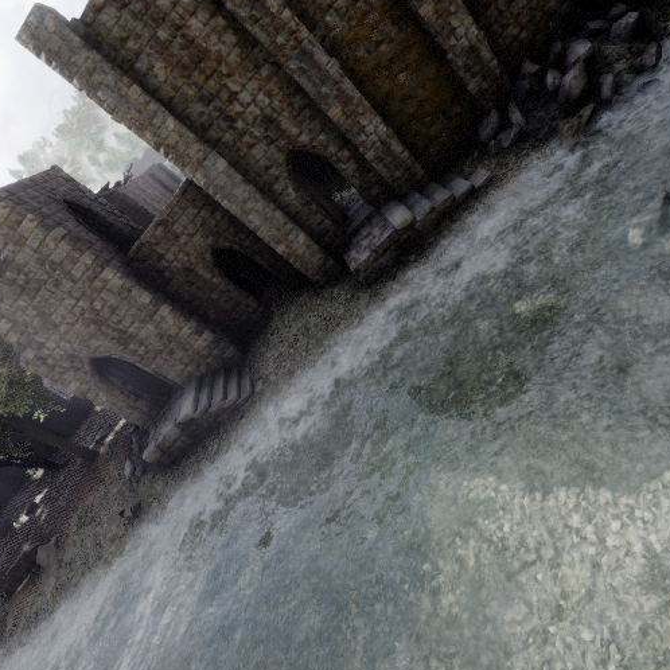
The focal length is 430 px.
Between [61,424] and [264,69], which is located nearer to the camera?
[264,69]

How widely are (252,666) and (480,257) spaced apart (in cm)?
1322

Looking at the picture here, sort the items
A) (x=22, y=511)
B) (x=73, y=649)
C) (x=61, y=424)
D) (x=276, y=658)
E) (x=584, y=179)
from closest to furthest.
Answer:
(x=276, y=658)
(x=584, y=179)
(x=73, y=649)
(x=22, y=511)
(x=61, y=424)

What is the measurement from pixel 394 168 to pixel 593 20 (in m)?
8.31

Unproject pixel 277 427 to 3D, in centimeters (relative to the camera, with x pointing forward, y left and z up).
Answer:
(1616, 212, -345)

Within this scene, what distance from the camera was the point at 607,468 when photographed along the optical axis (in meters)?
7.99

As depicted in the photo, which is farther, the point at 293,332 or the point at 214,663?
the point at 293,332

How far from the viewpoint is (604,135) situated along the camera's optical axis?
43.1ft

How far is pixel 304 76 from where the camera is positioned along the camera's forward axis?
14.5m

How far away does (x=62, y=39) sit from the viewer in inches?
520

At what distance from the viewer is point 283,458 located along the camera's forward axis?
15.1m

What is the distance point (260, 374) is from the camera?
728 inches

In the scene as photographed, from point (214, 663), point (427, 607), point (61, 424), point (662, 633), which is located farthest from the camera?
point (61, 424)

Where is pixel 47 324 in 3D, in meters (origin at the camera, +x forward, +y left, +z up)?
(17.55, 11.51, 0.40)

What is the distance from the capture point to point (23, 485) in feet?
118

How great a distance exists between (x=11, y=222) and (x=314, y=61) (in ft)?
39.4

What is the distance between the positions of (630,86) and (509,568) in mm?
14435

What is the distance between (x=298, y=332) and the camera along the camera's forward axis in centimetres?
1831

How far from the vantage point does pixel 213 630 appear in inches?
503

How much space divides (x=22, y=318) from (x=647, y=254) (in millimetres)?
21036

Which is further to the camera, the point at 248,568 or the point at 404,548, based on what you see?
the point at 248,568

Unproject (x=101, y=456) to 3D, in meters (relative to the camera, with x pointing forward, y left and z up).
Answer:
(23.96, 12.79, -6.69)

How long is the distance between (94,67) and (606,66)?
16.4 m
